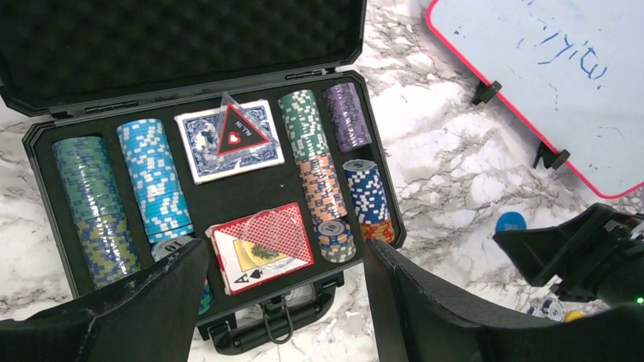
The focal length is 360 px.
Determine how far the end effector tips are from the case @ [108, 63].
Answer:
26.7 centimetres
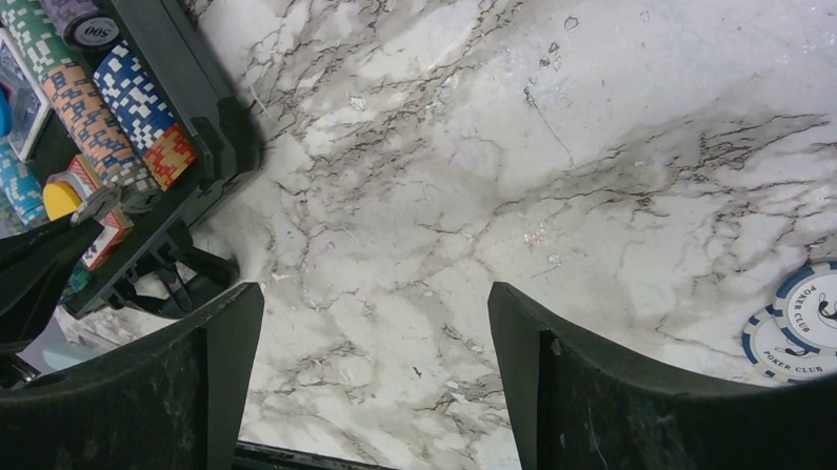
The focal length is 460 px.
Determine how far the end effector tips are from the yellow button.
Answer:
30.6 centimetres
